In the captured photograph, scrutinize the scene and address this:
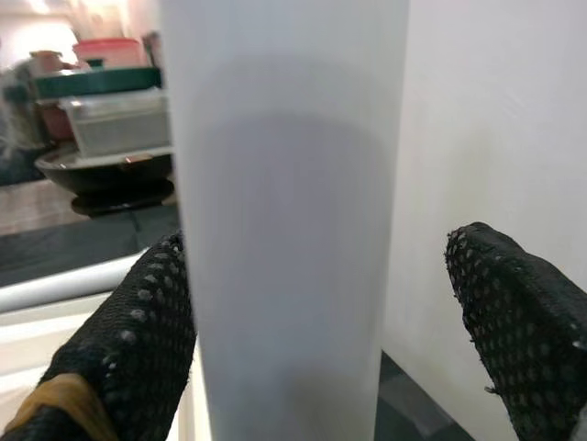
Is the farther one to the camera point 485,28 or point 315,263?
point 485,28

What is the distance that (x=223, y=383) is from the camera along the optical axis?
7.4 centimetres

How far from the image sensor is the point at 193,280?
7.5cm

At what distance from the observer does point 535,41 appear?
226 mm

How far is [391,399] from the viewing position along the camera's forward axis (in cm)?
29.0

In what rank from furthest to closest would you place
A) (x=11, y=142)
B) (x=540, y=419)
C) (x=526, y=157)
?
(x=11, y=142), (x=526, y=157), (x=540, y=419)

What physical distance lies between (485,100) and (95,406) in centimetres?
28.4

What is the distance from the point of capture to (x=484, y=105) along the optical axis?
26.1 centimetres

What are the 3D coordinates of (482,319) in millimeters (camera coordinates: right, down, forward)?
(40, 23, 78)

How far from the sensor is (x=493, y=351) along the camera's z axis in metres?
0.074

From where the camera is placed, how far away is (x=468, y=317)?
0.084 metres

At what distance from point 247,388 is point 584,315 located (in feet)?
0.194

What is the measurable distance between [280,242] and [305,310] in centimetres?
1.4

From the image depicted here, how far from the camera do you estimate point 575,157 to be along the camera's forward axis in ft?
0.723

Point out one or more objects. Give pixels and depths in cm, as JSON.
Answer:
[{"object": "upright white leg", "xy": [283, 231], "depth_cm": 6.1}]

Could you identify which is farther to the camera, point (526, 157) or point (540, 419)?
point (526, 157)

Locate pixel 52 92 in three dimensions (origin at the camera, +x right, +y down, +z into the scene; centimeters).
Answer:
(-49.6, -24.5, 76.1)

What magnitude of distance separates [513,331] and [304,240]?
0.142 feet
